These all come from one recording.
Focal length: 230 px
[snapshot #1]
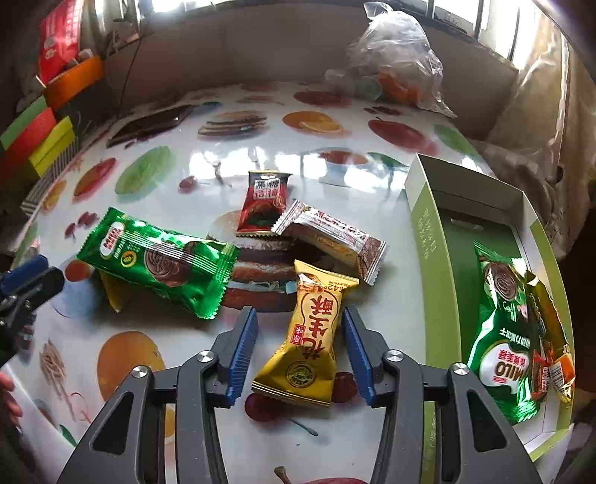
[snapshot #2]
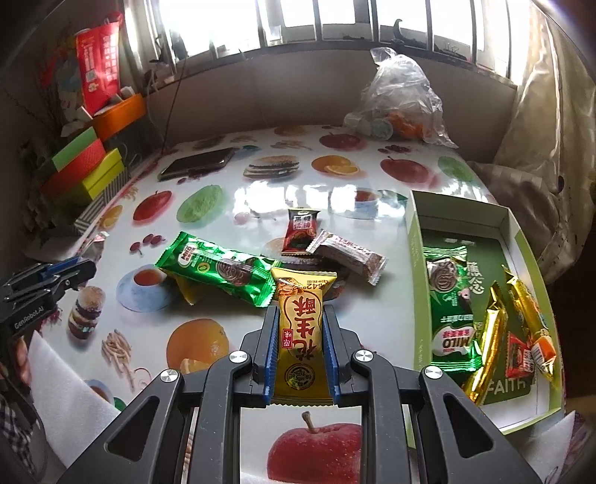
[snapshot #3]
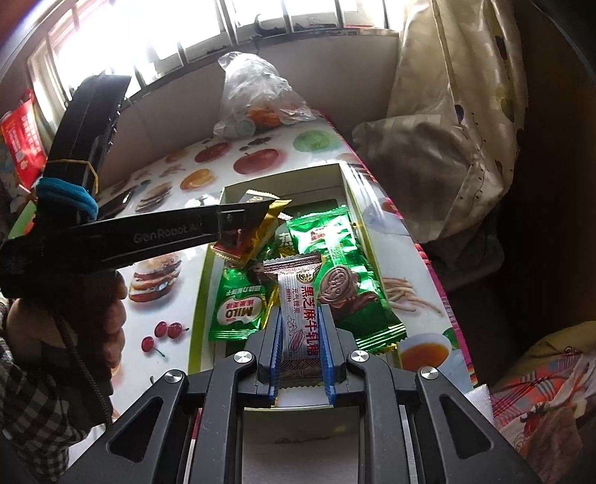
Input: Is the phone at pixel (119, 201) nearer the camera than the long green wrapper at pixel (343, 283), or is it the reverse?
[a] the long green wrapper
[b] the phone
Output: [a]
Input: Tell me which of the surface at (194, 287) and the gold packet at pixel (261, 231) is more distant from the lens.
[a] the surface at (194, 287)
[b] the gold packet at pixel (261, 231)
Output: [a]
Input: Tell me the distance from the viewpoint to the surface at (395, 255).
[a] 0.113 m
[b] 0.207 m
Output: [b]
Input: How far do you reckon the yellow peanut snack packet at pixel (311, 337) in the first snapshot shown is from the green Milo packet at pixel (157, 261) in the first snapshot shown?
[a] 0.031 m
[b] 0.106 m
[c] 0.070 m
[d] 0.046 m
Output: [b]
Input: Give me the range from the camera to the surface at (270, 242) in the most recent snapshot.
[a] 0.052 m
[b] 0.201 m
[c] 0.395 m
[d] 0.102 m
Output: [b]
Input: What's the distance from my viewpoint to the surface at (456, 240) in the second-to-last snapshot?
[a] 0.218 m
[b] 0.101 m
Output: [a]
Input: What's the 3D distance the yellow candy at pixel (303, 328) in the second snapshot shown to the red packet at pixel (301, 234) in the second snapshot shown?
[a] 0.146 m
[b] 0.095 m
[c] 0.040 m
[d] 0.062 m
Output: [a]
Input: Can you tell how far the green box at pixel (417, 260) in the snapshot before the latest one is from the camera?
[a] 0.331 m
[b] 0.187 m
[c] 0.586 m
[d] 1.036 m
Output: [b]
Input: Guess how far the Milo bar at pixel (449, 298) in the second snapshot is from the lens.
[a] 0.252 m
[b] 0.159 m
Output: [b]
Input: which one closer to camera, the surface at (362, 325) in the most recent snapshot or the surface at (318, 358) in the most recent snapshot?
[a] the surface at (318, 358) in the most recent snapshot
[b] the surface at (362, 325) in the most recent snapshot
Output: [a]
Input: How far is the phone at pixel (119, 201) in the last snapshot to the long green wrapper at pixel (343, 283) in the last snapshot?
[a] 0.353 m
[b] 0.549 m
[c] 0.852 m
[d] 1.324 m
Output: [b]
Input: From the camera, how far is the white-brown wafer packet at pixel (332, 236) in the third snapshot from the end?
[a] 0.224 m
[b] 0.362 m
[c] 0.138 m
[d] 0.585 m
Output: [c]
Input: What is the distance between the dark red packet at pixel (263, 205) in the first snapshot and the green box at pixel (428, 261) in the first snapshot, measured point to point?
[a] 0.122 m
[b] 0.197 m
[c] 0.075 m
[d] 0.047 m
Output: [a]
